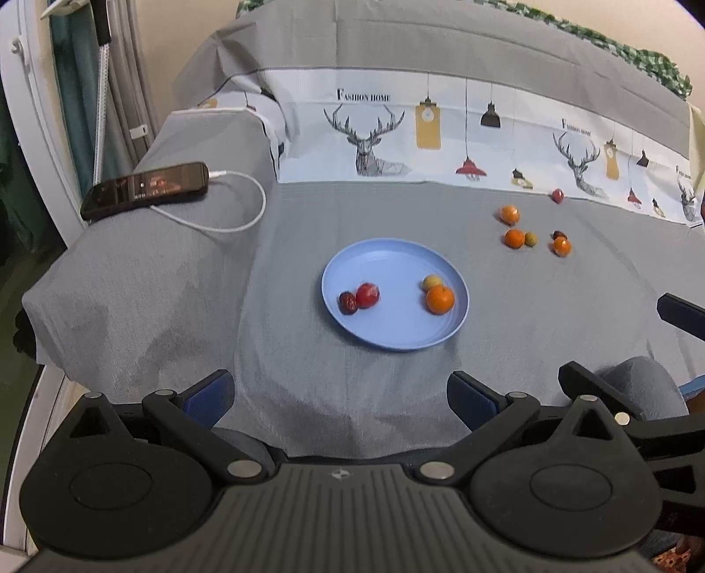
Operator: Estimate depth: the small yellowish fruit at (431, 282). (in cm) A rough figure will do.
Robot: about 44 cm
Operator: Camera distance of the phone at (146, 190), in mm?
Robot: about 318 mm
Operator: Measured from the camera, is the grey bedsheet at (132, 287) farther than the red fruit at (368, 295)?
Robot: no
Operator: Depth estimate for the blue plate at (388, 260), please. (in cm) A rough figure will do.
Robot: about 49 cm
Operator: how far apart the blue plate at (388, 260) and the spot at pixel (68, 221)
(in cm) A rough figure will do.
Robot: about 102 cm
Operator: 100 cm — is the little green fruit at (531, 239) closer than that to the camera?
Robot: yes
